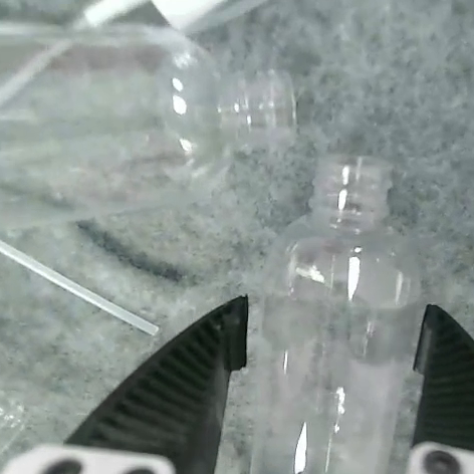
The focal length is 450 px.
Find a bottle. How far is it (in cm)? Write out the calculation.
Position in the image: (126, 121)
Edge pixels: (131, 25), (131, 209)
Size in the image = 209 - 25 = 184 px
True size ≈ 5.1 cm
Depth = focal length × true size / size in the image = 450 × 5.1 / 184 = 12.5 cm
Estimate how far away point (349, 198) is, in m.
0.136
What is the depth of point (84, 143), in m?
0.132
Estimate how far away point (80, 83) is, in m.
0.126
